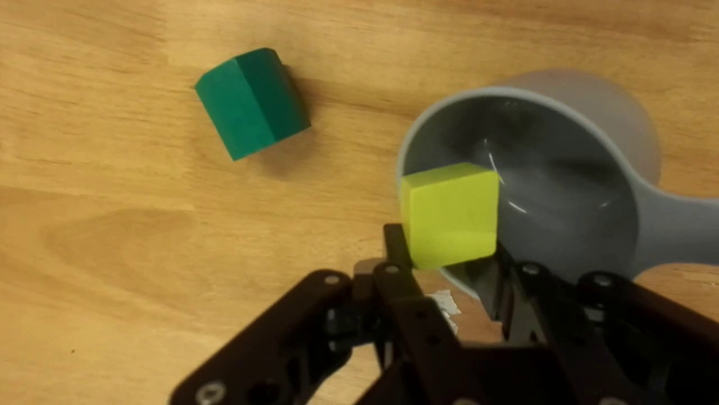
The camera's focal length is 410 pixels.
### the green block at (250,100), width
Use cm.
About 3.8 centimetres.

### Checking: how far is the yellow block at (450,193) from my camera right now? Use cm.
Maybe 12.8 centimetres.

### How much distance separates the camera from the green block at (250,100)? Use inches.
Approximately 6.7 inches.

